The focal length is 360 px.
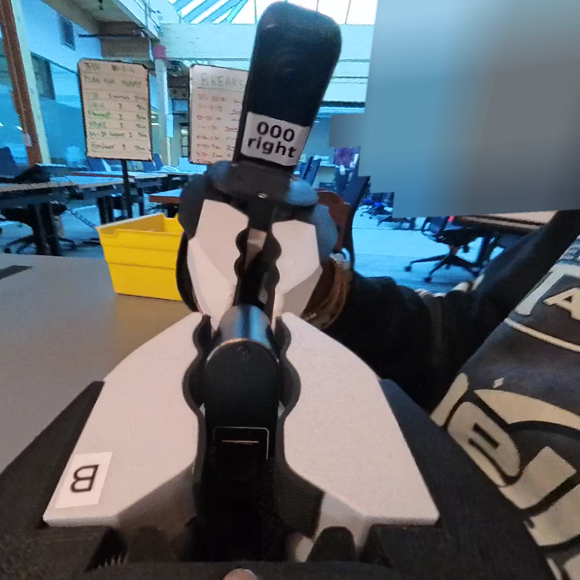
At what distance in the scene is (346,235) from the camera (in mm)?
2120

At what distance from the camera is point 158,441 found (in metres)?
0.069

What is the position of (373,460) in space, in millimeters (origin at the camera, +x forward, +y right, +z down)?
(70, 16, 35)

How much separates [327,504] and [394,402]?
0.033 m

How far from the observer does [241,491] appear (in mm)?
101

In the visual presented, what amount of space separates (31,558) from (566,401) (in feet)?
0.767

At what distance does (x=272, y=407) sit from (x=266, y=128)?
193 millimetres

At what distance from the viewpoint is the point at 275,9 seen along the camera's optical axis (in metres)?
0.201

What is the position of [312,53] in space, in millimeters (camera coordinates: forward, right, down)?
(209, 8, -117)

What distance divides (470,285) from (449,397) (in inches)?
6.17

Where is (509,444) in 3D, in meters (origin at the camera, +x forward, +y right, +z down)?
(0.220, 0.128, 0.095)

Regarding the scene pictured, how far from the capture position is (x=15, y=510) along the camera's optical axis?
2.05 inches

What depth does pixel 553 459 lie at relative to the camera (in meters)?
0.189

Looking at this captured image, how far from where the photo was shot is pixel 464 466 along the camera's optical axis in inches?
2.81

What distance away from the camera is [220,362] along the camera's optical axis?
0.093m

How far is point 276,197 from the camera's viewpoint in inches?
9.00
